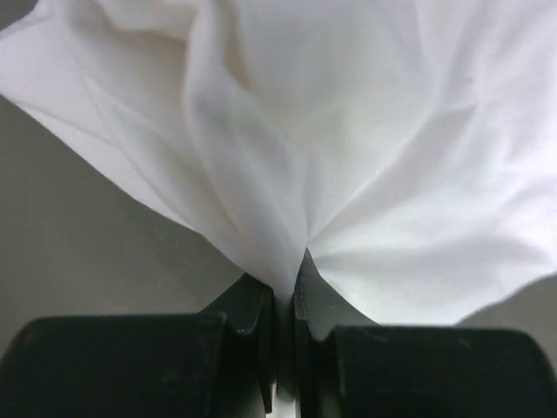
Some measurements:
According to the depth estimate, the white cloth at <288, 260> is 120 mm from the camera.
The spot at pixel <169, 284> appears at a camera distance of 207 mm.
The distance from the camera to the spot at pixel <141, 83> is 154 mm.
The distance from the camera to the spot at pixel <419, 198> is 182 mm.
